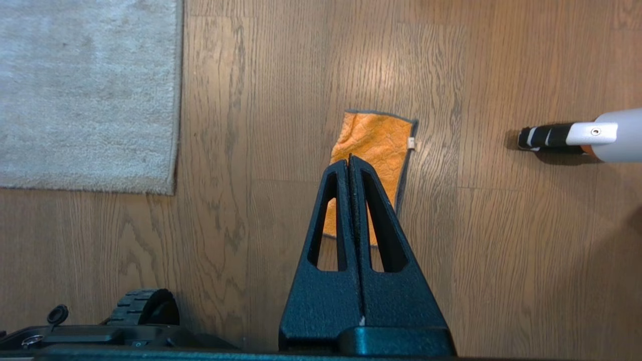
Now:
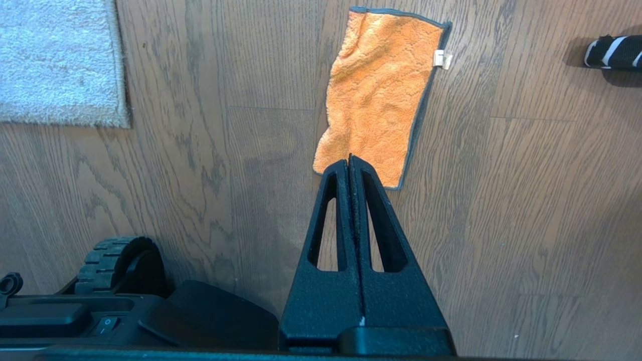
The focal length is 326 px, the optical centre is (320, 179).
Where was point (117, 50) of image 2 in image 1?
[175, 138]
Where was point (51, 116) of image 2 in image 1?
[115, 185]
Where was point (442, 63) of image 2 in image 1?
[414, 147]
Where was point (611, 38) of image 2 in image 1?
[529, 128]
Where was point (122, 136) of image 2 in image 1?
[165, 202]
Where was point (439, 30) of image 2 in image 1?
[409, 124]
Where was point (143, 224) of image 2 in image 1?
[167, 280]
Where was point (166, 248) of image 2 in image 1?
[183, 305]
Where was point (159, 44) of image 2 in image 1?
[206, 134]
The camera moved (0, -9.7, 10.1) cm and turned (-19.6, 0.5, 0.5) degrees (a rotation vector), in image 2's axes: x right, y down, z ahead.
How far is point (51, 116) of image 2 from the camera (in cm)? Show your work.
Match in image 1: (115, 185)
Lens distortion: small
Corrected for the turn = (115, 185) rotated by (19.6, -0.5, -0.5) degrees = (99, 71)
Shift in x = 99 - 51 = 48 px
Pixels from centre = 99 - 320 = -221 px
Depth = (focal length * move right - pixels from centre * move ahead) / shift = (326 * 0 - (-221) * 10.1) / 48 = (0 - (-2232.1)) / 48 = 2232.1 / 48 = 46.5 cm
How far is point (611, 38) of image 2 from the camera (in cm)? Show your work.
Match in image 1: (529, 128)
Lens distortion: small
Corrected for the turn = (529, 128) rotated by (19.6, -0.5, -0.5) degrees = (550, 1)
Shift in x = 550 - 611 = -61 px
Pixels from centre = 550 - 320 = 230 px
Depth = (focal length * move right - pixels from centre * move ahead) / shift = (326 * 0 - 230 * 10.1) / (-61) = (0 - 2323) / (-61) = -2323 / (-61) = 38.1 cm
